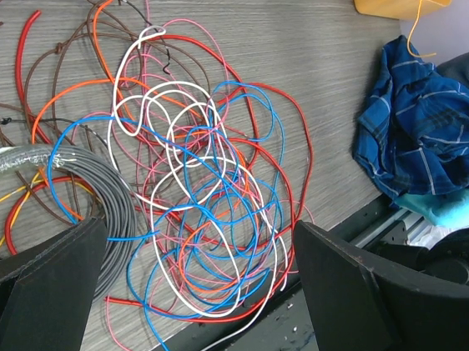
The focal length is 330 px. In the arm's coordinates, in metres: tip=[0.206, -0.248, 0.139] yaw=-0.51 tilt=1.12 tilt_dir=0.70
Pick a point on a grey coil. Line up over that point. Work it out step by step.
Grey coil: pixel (78, 160)
Where the gripper would land: (110, 227)
Error right in the picture ≈ -0.026 m
Error up in the picture ≈ 0.044 m
Picture right, in the arm's axes = (cos(yaw), sin(yaw)) = (cos(-0.51), sin(-0.51)) = (0.873, -0.488)
Picture up, in the arm's axes = (-sin(yaw), cos(yaw)) = (0.488, 0.873)
Move = error right * picture right + error up * picture up = -0.026 * (0.873, -0.488) + 0.044 * (0.488, 0.873) = (-0.001, 0.051) m
Goal = tip + move = (0.206, -0.248) + (-0.001, 0.051) = (0.205, -0.197) m
Distance to move = sqrt((-0.001)^2 + 0.051^2) = 0.051 m
Lined up to begin with (within 0.02 m)? 0.051 >= 0.02, so no
